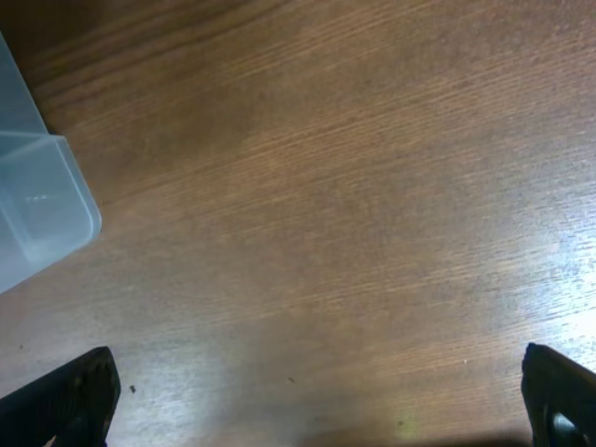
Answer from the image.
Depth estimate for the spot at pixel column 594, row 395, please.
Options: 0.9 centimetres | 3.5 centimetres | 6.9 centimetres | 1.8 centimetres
6.9 centimetres
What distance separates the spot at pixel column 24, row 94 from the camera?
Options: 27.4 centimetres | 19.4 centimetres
27.4 centimetres
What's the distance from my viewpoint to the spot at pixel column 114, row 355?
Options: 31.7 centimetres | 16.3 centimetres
31.7 centimetres
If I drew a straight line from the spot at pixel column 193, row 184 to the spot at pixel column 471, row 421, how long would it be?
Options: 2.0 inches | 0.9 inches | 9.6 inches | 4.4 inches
9.6 inches
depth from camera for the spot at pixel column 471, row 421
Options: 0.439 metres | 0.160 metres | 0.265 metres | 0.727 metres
0.265 metres
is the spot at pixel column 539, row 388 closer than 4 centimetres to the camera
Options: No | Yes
No
